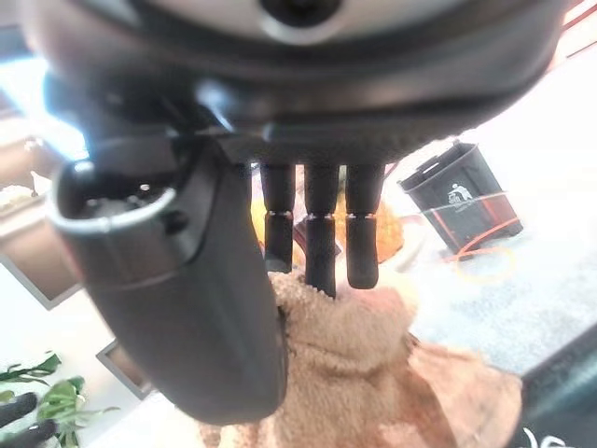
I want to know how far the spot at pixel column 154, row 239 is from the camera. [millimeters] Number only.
48

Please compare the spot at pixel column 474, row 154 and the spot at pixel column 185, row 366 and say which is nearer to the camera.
spot at pixel column 185, row 366

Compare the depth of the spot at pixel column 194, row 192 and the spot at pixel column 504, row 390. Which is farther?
spot at pixel column 504, row 390

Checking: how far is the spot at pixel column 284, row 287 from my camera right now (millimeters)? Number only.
98

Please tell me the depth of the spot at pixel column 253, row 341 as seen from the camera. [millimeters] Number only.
67

